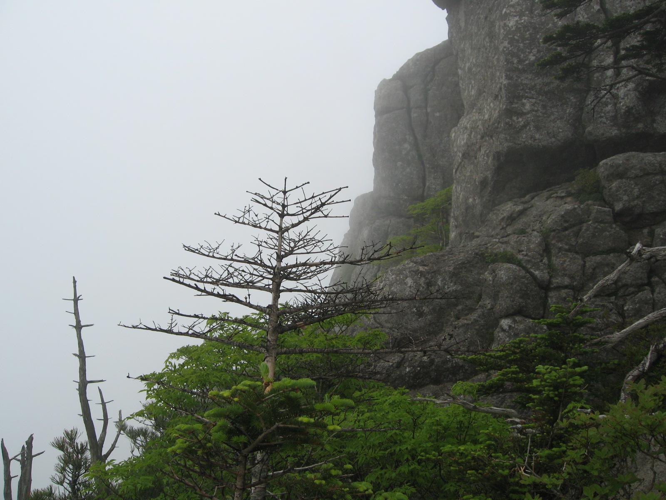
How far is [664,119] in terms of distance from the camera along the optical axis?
16.6m

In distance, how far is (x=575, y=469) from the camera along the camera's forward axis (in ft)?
16.9

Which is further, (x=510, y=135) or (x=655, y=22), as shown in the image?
(x=510, y=135)

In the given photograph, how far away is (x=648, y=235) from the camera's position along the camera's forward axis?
14383mm

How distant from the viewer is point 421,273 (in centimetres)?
1565

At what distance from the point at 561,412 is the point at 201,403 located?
23.2 ft

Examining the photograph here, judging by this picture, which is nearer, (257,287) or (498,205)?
(257,287)

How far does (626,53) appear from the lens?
13695 mm

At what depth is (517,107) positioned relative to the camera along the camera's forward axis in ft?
63.2

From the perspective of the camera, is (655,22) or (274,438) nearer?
(274,438)

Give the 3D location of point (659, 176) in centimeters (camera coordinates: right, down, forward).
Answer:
(1121, -252, 1491)

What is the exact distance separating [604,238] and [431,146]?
55.1 feet

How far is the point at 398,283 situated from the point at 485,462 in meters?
9.87

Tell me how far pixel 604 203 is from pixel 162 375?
15589 mm

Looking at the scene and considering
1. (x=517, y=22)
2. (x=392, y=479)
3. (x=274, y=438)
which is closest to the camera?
(x=274, y=438)

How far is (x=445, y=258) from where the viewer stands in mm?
16406

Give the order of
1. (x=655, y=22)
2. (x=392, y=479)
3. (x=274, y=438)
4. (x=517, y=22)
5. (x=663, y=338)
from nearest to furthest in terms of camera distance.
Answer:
(x=274, y=438) → (x=392, y=479) → (x=663, y=338) → (x=655, y=22) → (x=517, y=22)

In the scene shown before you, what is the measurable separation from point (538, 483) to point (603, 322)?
8.20m

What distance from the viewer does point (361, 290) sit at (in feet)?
23.9

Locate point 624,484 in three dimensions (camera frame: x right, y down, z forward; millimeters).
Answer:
(2935, 2360, 4383)

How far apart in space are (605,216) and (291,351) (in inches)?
528

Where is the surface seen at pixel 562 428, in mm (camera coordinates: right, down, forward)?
(3123, 2431, 5926)

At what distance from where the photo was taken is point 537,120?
1884cm
